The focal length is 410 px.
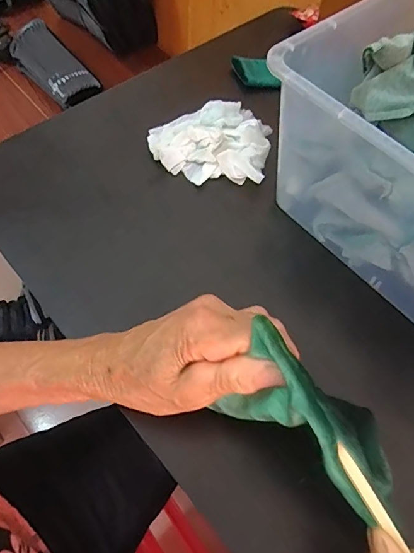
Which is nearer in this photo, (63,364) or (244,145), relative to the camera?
(63,364)

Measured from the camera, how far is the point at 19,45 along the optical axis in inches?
30.26

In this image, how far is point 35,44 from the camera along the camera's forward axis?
2.538ft

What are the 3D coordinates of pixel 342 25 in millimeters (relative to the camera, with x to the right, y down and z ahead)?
(100, -184, 301)

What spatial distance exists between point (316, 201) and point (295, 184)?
1.04 inches

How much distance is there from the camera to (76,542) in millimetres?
439

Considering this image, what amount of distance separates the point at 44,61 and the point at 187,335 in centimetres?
78.0

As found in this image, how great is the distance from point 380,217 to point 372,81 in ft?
0.415

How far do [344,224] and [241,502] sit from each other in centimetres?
23.7

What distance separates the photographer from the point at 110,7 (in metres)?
0.720

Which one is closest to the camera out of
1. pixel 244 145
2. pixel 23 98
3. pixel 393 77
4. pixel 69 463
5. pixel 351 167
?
pixel 351 167

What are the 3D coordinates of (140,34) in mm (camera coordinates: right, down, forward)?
(-130, -470, 799)

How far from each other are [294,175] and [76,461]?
375mm

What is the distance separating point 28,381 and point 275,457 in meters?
0.201

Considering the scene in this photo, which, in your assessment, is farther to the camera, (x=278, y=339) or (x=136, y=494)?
(x=136, y=494)

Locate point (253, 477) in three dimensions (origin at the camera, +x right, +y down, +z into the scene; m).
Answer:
(0.038, 0.162, 0.332)

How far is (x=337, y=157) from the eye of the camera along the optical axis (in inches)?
11.48

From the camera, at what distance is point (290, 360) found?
20.9 cm

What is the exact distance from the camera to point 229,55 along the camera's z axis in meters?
0.494

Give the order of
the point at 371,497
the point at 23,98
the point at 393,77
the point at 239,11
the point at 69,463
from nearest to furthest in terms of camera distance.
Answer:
the point at 371,497, the point at 393,77, the point at 69,463, the point at 239,11, the point at 23,98

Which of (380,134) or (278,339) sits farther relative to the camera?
(380,134)

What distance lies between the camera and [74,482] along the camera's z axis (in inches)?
17.48

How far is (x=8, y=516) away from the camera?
37.0 cm
